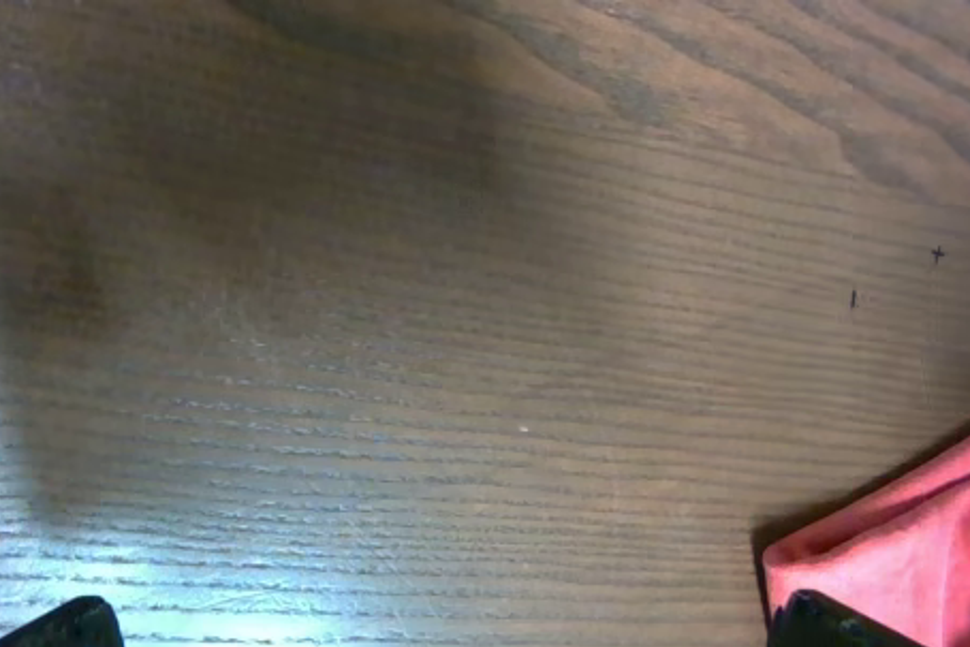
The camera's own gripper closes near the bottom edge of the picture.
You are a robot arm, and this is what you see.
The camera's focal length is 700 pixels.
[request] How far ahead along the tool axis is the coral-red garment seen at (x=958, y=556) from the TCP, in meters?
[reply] 0.100 m in the pointing direction.
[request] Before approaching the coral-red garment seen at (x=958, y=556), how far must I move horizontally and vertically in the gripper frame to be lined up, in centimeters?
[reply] It's 16.1 cm to the right and 7.1 cm down in the gripper's frame.
